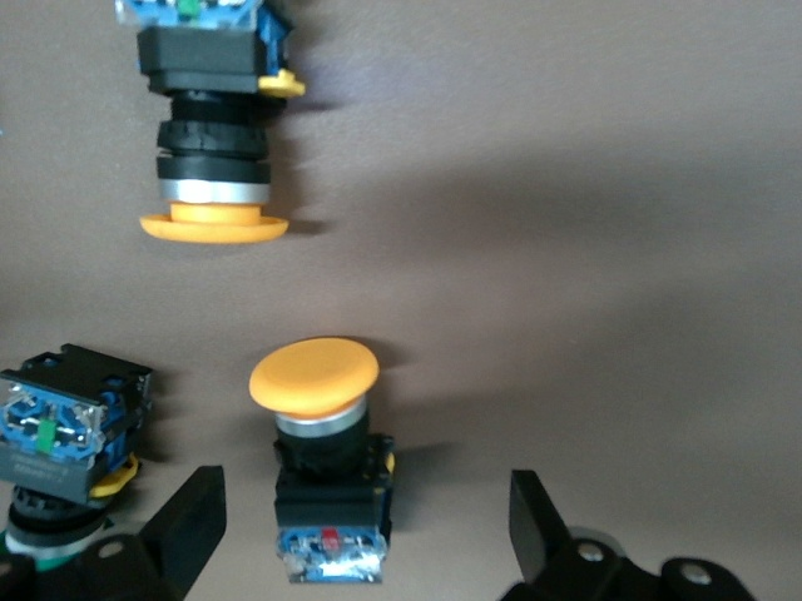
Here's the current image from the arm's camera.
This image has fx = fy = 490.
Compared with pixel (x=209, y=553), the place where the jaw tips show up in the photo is higher.
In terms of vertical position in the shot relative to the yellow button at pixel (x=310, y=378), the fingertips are further down.
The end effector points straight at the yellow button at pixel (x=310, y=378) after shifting 0.02 metres to the left and 0.04 metres up.
